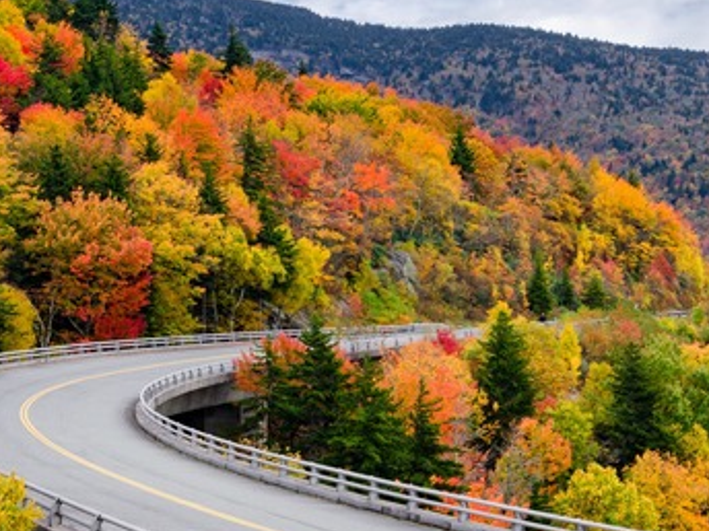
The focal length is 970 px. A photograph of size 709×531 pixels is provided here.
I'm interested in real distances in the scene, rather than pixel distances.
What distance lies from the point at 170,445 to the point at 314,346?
1100 cm

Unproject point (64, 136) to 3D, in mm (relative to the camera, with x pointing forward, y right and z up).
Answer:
(70352, -21017, 9341)

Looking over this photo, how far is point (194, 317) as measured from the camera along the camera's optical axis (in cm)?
6996

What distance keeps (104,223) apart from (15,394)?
18097 mm

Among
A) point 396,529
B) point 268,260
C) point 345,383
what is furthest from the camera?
point 268,260

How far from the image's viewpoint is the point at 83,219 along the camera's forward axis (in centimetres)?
5747

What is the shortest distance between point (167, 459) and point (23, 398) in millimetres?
12353

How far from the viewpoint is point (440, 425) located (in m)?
44.2

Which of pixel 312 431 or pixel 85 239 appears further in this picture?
pixel 85 239

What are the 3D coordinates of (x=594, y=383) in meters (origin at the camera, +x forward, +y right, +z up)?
(61.40, 15.31, -7.56)

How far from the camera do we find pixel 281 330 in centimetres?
7028

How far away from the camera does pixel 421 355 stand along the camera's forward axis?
58.7 m

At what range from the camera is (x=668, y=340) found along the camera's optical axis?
2742 inches

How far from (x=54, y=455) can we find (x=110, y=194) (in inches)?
1333

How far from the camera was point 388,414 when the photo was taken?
40399mm

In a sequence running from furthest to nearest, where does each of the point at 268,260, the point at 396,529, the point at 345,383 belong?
1. the point at 268,260
2. the point at 345,383
3. the point at 396,529

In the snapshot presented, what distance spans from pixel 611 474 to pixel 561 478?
8.65 m

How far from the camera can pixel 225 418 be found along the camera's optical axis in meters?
52.1

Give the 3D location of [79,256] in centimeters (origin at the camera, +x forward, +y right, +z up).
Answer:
(5721, -1625, 54)

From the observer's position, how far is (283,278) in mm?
70669

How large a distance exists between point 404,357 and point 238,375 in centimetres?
1371

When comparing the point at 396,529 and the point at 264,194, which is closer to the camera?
the point at 396,529

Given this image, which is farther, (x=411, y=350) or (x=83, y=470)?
(x=411, y=350)
